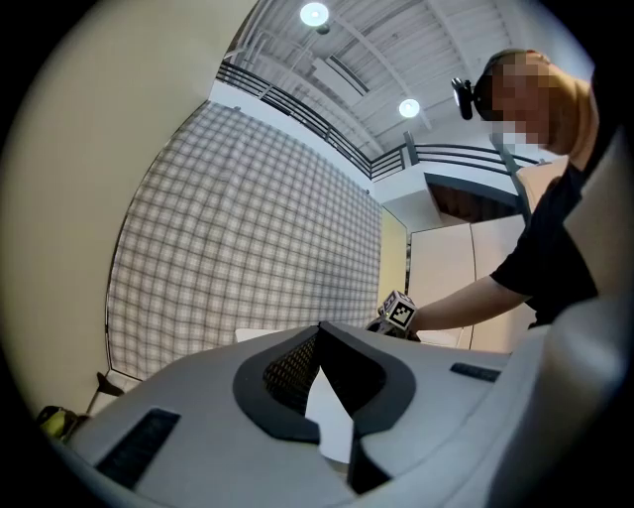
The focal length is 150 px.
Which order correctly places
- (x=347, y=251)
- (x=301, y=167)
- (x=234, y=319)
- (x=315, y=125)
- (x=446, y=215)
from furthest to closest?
1. (x=446, y=215)
2. (x=315, y=125)
3. (x=347, y=251)
4. (x=301, y=167)
5. (x=234, y=319)

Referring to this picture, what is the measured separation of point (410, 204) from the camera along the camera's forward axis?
268.1 centimetres

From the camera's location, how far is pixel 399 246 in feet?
6.35

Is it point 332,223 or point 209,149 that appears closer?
point 209,149

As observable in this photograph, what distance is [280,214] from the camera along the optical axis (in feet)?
2.91

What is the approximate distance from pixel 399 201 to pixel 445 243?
1.27 meters

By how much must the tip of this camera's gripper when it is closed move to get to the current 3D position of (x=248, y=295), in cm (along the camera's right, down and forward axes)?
(-37.9, 17.0, 61.4)

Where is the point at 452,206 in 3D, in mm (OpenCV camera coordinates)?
(3123, -1074, 2748)

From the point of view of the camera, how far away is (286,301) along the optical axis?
85.1cm

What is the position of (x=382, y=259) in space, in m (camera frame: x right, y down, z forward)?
(0.712, 0.077, 1.595)

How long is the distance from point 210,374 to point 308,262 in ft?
3.06

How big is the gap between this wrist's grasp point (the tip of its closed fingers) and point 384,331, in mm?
329

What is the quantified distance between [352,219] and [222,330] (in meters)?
1.25

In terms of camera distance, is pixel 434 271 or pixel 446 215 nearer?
pixel 434 271

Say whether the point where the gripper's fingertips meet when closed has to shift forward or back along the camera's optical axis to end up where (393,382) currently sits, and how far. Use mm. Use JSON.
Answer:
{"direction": "back", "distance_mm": 65}

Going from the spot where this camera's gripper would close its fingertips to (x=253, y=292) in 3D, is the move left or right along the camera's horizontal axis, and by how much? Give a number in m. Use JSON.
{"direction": "left", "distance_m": 0.358}

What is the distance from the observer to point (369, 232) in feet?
4.88

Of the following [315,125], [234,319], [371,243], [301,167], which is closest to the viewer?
[234,319]

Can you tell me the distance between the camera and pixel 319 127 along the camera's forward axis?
249.5cm

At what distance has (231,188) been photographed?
2.384ft

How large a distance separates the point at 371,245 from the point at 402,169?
2515 mm

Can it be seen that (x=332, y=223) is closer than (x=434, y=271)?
Yes

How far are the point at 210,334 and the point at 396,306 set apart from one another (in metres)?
0.81

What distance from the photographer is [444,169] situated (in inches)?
82.77

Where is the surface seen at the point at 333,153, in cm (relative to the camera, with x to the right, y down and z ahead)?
(26.7, -187.7, 251.9)

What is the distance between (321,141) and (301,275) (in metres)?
2.61

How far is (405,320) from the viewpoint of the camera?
0.33 meters
